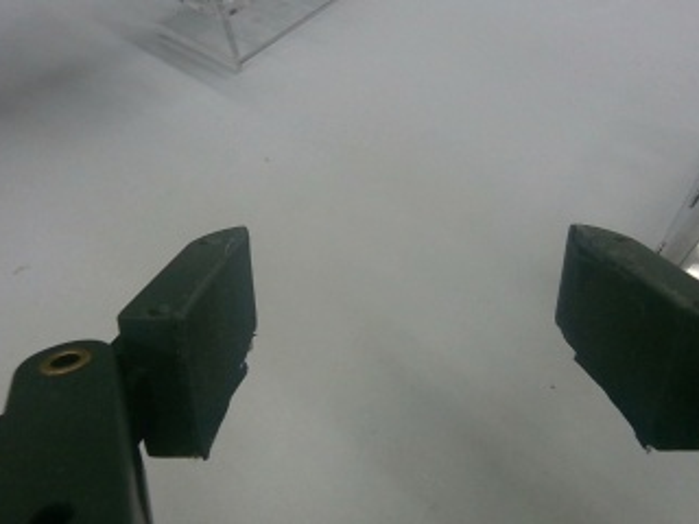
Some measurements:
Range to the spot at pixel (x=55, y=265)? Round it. 20 centimetres
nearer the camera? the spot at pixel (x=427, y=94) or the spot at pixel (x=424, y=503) The spot at pixel (x=424, y=503)
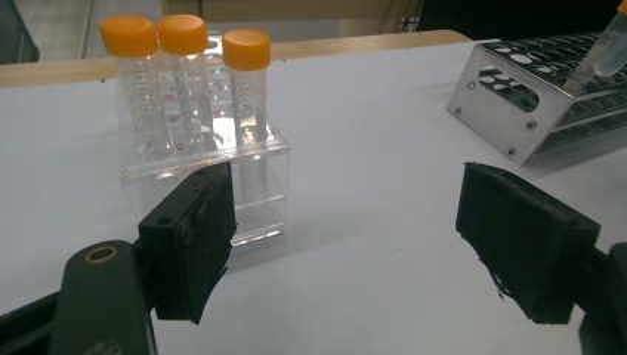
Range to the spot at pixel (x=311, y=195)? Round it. 24 centimetres
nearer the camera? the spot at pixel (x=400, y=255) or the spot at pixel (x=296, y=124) The spot at pixel (x=400, y=255)
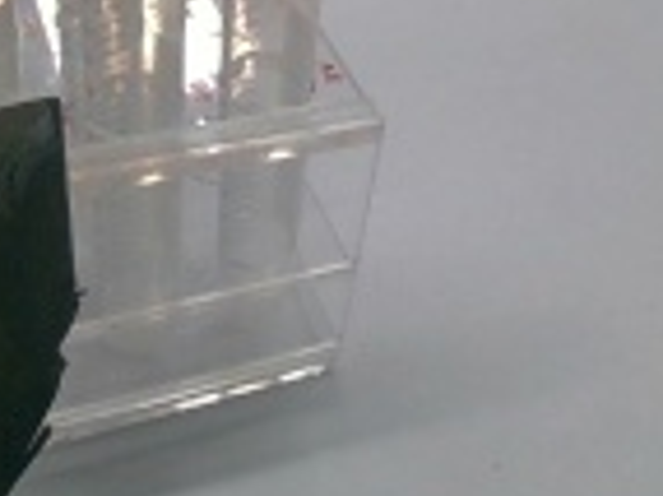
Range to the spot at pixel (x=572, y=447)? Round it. 22 centimetres
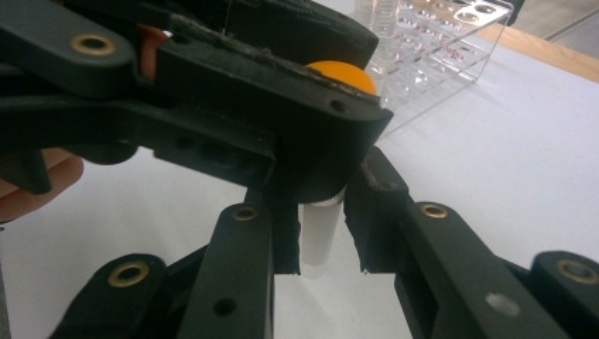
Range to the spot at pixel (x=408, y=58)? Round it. 21 centimetres
